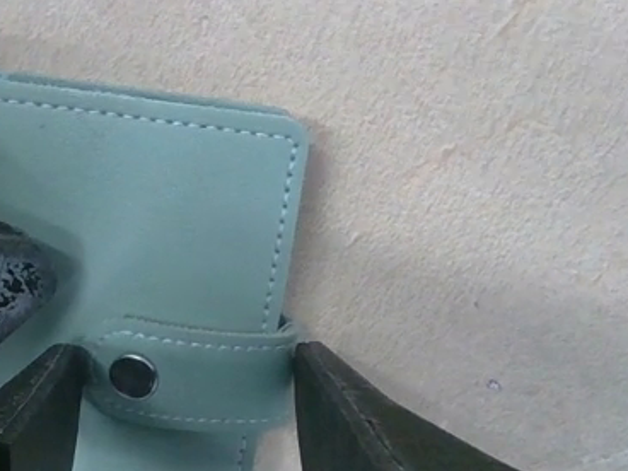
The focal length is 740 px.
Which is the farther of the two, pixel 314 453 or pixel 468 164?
pixel 468 164

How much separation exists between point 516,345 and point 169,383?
7.3 centimetres

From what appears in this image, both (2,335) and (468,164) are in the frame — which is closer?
(2,335)

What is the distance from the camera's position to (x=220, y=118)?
5.34 inches

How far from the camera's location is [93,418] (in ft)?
0.482

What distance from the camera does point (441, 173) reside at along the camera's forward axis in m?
0.153

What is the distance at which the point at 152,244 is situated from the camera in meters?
0.139

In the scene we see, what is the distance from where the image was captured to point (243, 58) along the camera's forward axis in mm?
145

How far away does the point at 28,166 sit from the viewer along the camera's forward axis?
134 mm

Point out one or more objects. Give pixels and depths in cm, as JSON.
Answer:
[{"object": "card holder", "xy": [139, 210], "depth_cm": 13.8}]

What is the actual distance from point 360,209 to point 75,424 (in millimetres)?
70

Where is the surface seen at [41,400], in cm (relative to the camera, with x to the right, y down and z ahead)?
(-4.1, 2.5, 10.5)

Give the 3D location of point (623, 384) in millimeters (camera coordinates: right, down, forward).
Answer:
(64, 32, 166)

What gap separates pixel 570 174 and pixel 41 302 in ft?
0.342

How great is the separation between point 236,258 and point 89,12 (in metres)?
0.056

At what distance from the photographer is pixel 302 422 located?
0.451ft

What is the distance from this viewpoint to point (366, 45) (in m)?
0.145

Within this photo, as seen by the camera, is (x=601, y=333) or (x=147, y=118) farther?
(x=601, y=333)
